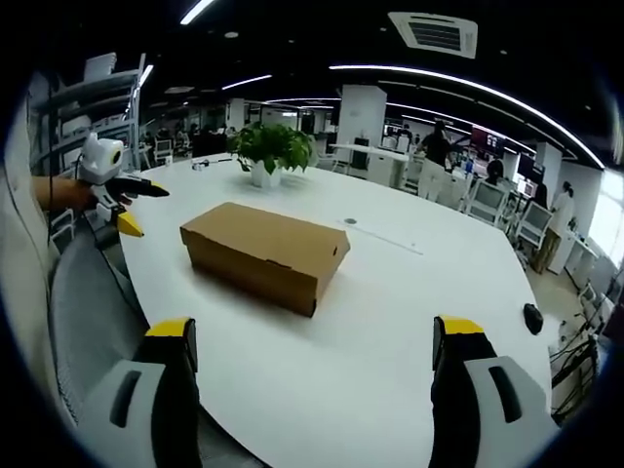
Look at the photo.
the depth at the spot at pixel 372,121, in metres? Depth: 5.031 metres.
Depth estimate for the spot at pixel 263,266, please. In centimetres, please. Around 29.8 centimetres.
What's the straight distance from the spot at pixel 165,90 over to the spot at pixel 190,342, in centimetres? ~710.8 centimetres
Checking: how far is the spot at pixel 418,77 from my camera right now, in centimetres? 328.9 centimetres, roughly.
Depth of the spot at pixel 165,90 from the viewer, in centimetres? 380.3 centimetres.
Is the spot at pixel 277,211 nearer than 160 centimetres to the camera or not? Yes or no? yes
